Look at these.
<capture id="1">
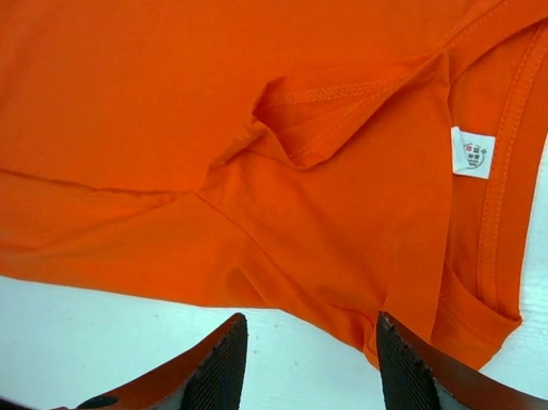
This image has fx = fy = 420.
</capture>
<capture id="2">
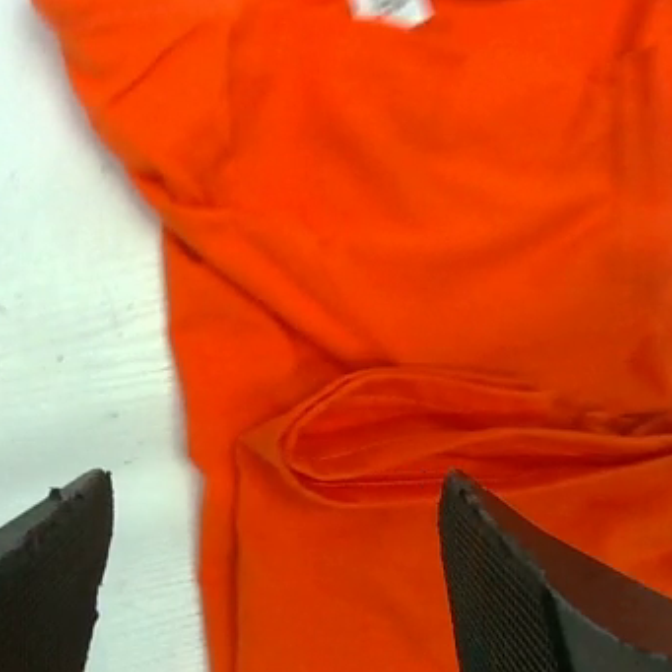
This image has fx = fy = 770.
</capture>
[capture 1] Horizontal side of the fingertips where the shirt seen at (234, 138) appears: left
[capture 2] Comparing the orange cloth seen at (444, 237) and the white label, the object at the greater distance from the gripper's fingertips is the white label.
